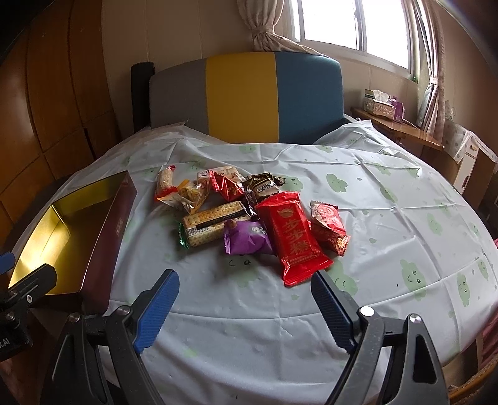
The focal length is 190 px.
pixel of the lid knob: no lid knob in view
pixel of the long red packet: (293, 240)
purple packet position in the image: (246, 238)
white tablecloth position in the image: (389, 218)
